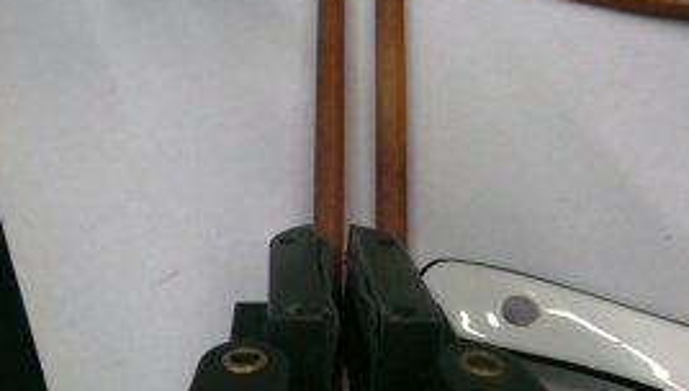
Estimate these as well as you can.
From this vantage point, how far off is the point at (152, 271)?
Maybe 11.8 cm.
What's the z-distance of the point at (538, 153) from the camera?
Somewhere near 13.6 cm.
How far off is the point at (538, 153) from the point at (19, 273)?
Roughly 12.1 cm in a straight line.
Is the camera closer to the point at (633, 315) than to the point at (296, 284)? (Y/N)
N
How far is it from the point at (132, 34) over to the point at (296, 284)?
roughly 10.7 cm
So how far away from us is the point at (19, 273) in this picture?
That's 11.6 cm.
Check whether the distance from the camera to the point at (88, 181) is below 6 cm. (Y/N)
N
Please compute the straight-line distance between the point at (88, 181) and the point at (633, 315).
It's about 11.7 cm.
